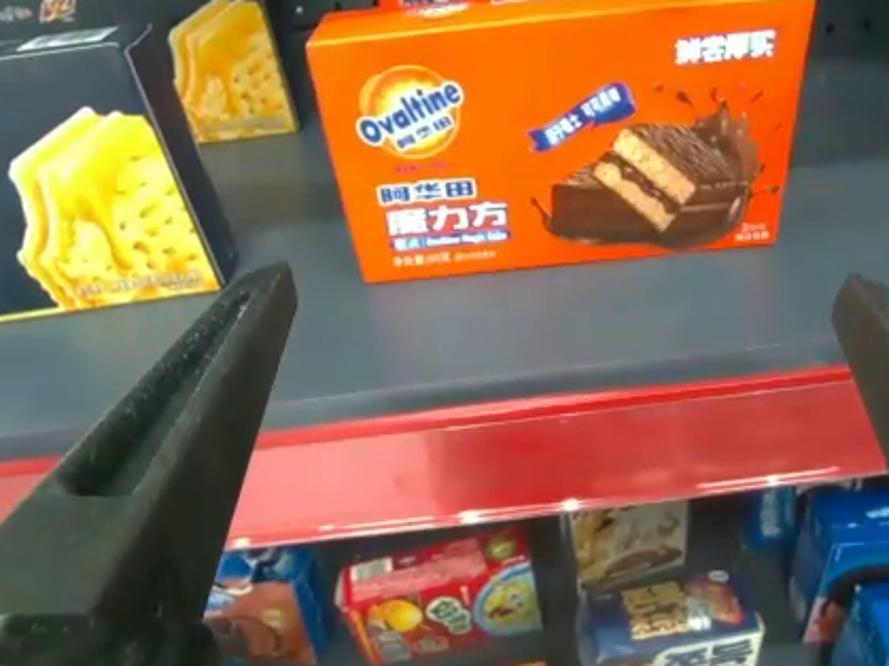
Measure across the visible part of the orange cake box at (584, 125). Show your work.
Real span ≈ 16.7 cm
Opposite edges: (331, 152), (795, 103)
Span in pixels = √((795 − 331)² + (152 − 103)²) = 467 px
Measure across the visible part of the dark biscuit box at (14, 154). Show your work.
Real span ≈ 10.5 cm
Opposite edges: (0, 46), (37, 315)
Span in pixels = √((37 − 0)² + (315 − 46)²) = 272 px
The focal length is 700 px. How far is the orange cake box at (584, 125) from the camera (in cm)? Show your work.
Depth = focal length × real span / span in pixels = 700 × 16.7 / 467 = 25.0 cm
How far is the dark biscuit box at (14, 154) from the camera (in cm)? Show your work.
Depth = focal length × real span / span in pixels = 700 × 10.5 / 272 = 27.0 cm
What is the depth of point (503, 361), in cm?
24.3
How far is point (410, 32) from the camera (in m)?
0.228
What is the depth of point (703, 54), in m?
0.238
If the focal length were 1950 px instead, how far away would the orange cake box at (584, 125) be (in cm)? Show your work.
Depth = focal length × real span / span in pixels = 1950 × 16.7 / 467 = 69.7 cm
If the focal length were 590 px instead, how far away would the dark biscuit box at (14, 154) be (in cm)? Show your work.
Depth = focal length × real span / span in pixels = 590 × 10.5 / 272 = 22.8 cm
